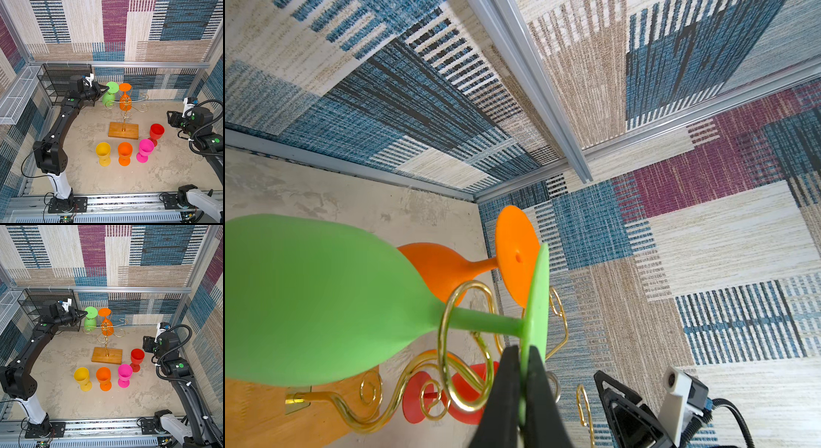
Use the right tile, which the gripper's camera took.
Guess how far the spot at (818, 245) is from the lens.
[A] 952mm
[B] 332mm
[C] 562mm
C
Tell me the distance from the viewpoint to the spot at (392, 398).
[A] 136mm
[B] 242mm
B
If I'm looking through this camera, how far away is the spot at (705, 238)?
[A] 333mm
[B] 644mm
B
